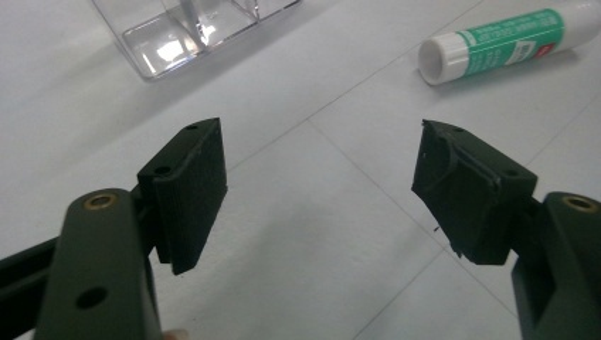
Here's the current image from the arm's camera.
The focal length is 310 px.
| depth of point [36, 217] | 14 centimetres |
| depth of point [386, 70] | 18 centimetres |
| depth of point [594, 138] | 15 centimetres |
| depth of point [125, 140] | 16 centimetres |
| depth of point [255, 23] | 21 centimetres |
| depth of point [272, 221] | 14 centimetres |
